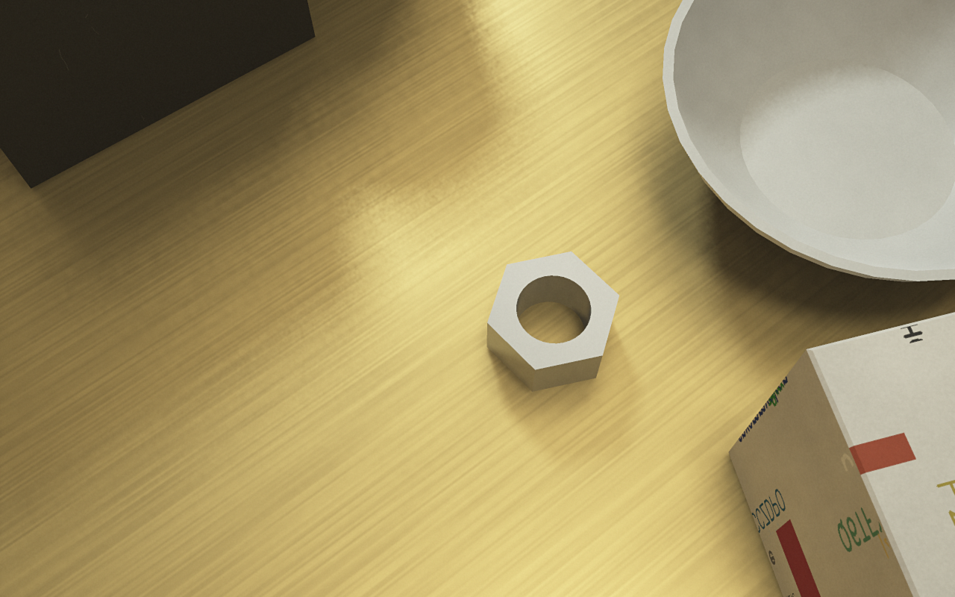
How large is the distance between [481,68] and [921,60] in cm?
14.0

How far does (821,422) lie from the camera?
210mm

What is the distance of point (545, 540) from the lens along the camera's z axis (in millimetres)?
265

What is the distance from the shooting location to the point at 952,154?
12.27 inches

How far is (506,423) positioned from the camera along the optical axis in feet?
0.915

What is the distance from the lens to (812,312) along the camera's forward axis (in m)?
0.293

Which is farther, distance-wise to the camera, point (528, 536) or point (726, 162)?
point (726, 162)

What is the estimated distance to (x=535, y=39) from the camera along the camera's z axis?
33.6 cm

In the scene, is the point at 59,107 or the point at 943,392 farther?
the point at 59,107

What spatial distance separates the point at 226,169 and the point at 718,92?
0.154 m

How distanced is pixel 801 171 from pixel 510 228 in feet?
0.297

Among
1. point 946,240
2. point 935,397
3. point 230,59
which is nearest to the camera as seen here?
point 935,397

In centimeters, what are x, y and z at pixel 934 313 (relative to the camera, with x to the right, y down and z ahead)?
(13.2, 0.4, 29.3)

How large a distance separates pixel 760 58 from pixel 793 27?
0.015m

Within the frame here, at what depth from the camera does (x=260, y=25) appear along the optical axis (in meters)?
0.316

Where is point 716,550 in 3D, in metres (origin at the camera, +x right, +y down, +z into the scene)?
(0.062, 0.066, 0.264)

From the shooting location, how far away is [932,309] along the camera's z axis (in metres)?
0.294
